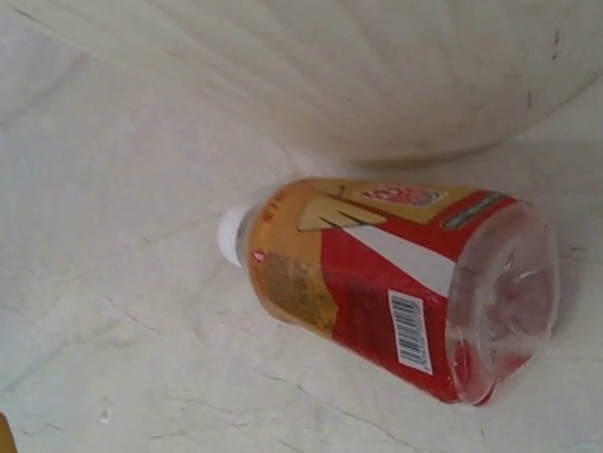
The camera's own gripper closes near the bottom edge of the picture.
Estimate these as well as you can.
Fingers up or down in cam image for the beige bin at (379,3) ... Up.
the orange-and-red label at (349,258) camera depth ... 17.9 centimeters.
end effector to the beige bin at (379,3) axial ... 6.6 centimeters.
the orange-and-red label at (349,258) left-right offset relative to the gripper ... Right: 1.3 centimeters.
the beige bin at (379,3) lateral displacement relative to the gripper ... Right: 1.5 centimeters.
